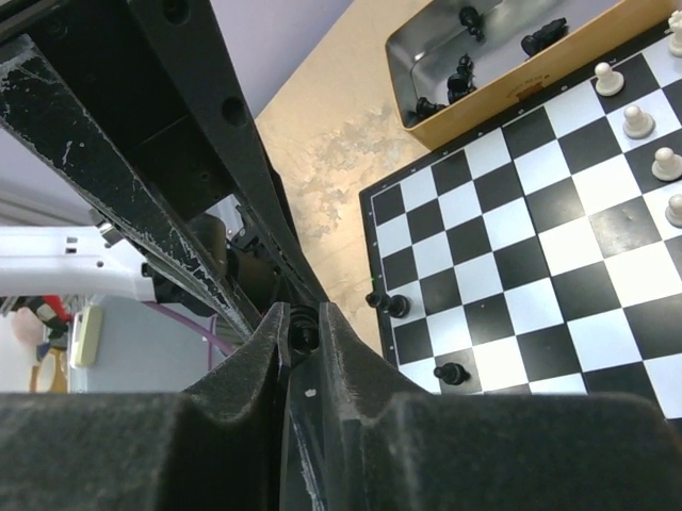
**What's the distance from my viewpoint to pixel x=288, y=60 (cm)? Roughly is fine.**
63 cm.

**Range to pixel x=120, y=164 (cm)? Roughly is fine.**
13 cm.

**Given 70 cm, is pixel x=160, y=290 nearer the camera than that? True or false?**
True.

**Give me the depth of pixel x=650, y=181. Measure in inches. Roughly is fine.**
11 in.

